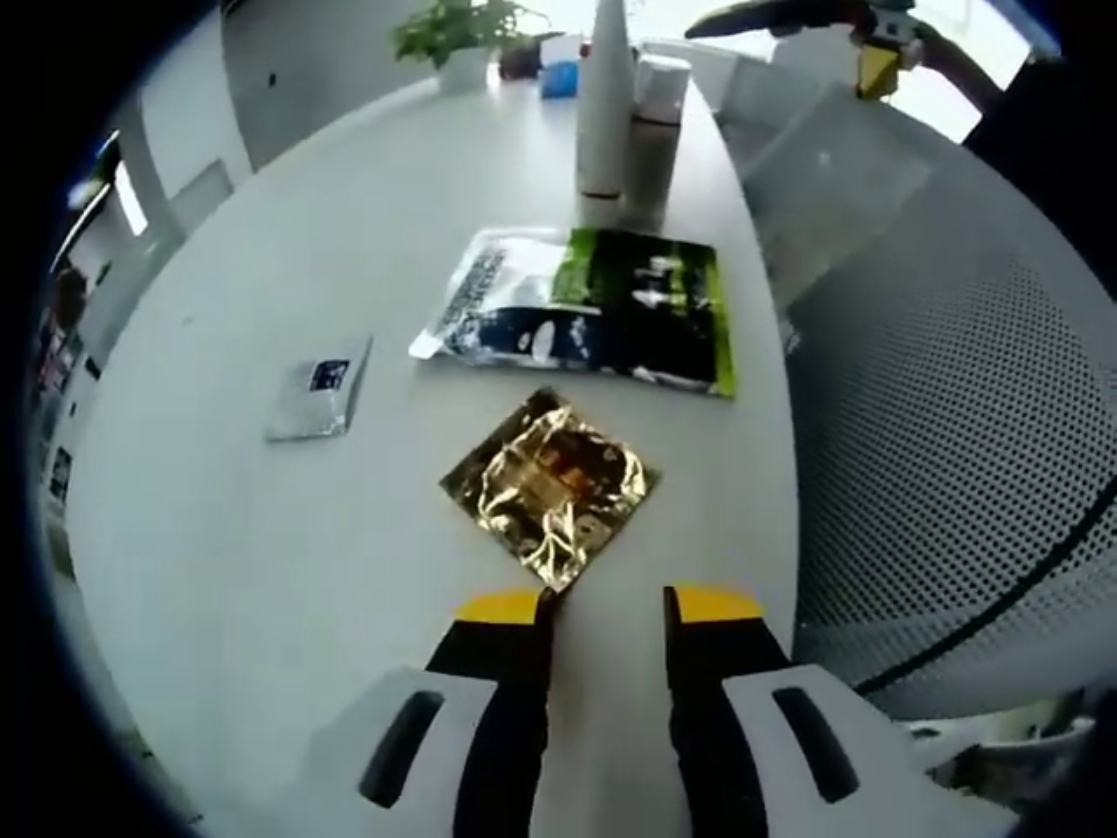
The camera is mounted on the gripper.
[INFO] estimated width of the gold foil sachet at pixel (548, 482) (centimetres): 6.3
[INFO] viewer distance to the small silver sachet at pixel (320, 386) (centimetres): 15.8
